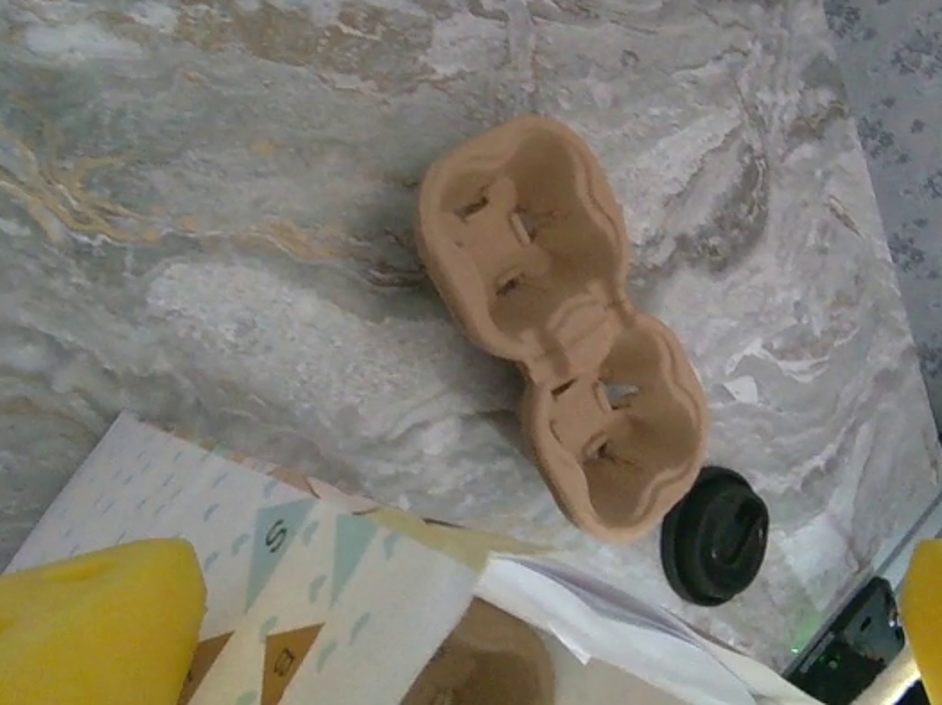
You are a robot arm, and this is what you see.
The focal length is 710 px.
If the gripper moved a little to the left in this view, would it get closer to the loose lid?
No.

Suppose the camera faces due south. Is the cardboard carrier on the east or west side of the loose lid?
East.

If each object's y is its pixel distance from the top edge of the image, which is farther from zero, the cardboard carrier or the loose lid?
The loose lid.

